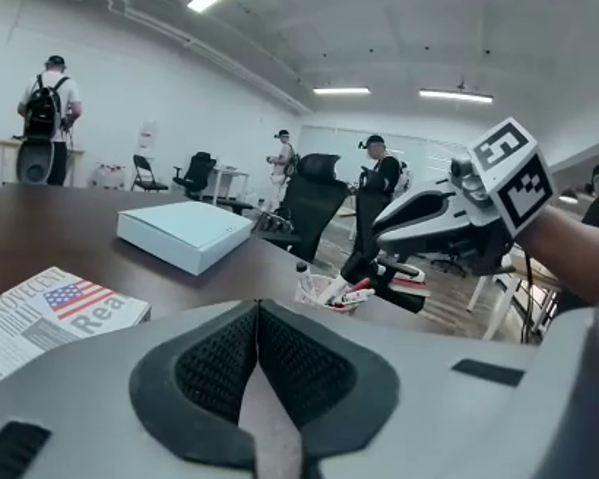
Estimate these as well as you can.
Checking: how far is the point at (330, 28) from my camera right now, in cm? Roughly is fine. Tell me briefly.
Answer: Close to 279cm.
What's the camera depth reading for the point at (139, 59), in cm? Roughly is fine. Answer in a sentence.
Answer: It's 207cm away.
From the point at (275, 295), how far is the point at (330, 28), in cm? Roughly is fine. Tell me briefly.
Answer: roughly 442cm
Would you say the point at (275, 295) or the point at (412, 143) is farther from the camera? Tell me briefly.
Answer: Looks like the point at (412, 143).
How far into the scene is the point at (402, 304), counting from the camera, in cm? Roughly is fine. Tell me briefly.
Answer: Estimated at 139cm.
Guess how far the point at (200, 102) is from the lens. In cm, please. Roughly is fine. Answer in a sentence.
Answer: That's 321cm.
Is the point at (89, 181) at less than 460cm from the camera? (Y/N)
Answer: Y
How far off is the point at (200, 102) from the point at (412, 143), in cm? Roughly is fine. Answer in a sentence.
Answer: It comes to 439cm.
